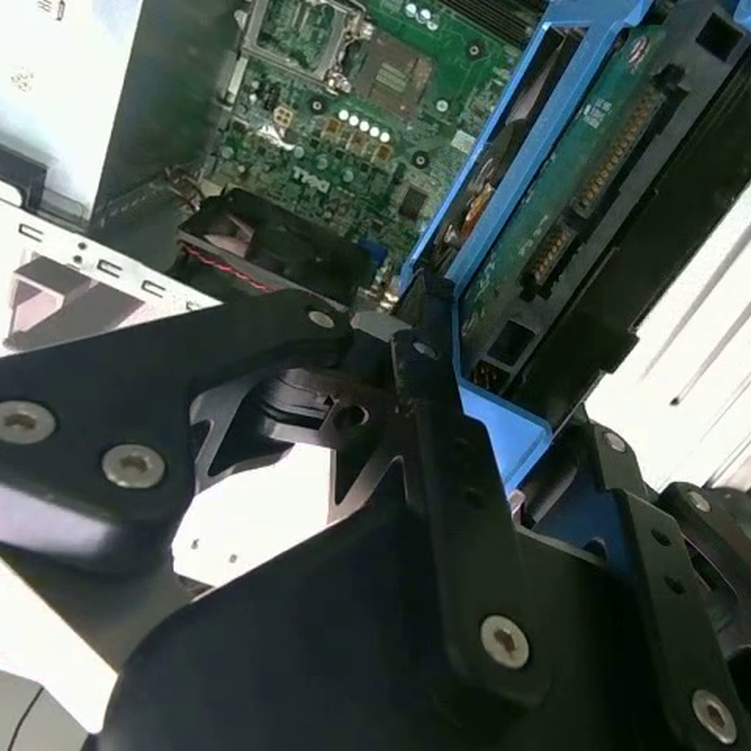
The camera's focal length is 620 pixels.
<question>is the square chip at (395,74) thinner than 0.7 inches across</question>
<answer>No</answer>
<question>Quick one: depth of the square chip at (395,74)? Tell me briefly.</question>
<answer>Somewhere near 15.3 inches.</answer>
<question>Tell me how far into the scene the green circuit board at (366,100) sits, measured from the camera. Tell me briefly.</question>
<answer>I'd estimate 15.6 inches.</answer>
